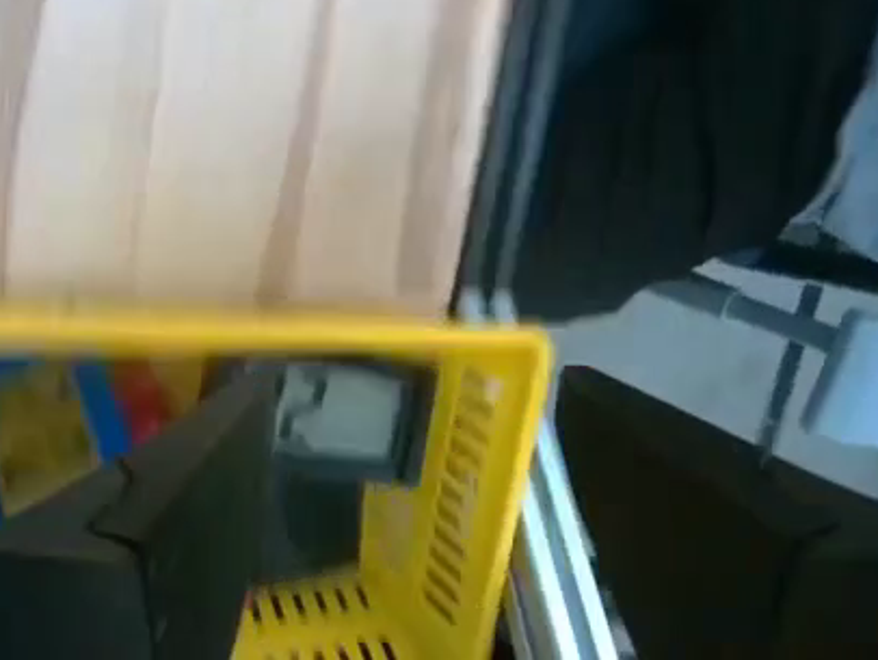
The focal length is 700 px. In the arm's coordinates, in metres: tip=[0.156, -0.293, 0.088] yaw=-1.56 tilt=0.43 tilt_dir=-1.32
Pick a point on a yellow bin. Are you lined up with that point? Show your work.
Yellow bin: pixel (184, 340)
Spot straight below the gripper: (245, 257)
Gap right in the picture ~ -0.027 m
Gap up in the picture ~ -0.006 m
Picture right, in the arm's axes = (cos(yaw), sin(yaw)) = (cos(-1.56), sin(-1.56)) = (0.011, -1.000)
Picture up, in the arm's axes = (-sin(yaw), cos(yaw)) = (1.000, 0.011)
Move = gap right * picture right + gap up * picture up = -0.027 * (0.011, -1.000) + (-0.006) * (1.000, 0.011) = (-0.006, 0.027) m
New position = tip + move = (0.156, -0.293) + (-0.006, 0.027) = (0.150, -0.266) m
Distance to move = sqrt((-0.006)**2 + 0.027**2) = 0.028 m
Lined up (within 0.02 m)? 0.028 >= 0.02, so no
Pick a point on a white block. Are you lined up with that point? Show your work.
White block: pixel (347, 412)
Spot straight below the gripper: (245, 257)
Gap right in the picture ~ 0.018 m
Gap up in the picture ~ -0.038 m
Picture right, in the arm's axes = (cos(yaw), sin(yaw)) = (cos(-1.56), sin(-1.56)) = (0.011, -1.000)
Picture up, in the arm's axes = (-sin(yaw), cos(yaw)) = (1.000, 0.011)
Move = gap right * picture right + gap up * picture up = 0.018 * (0.011, -1.000) + (-0.038) * (1.000, 0.011) = (-0.038, -0.018) m
New position = tip + move = (0.156, -0.293) + (-0.038, -0.018) = (0.118, -0.311) m
Distance to move = sqrt((-0.038)**2 + (-0.018)**2) = 0.042 m
Lined up (within 0.02 m)? 0.042 >= 0.02, so no
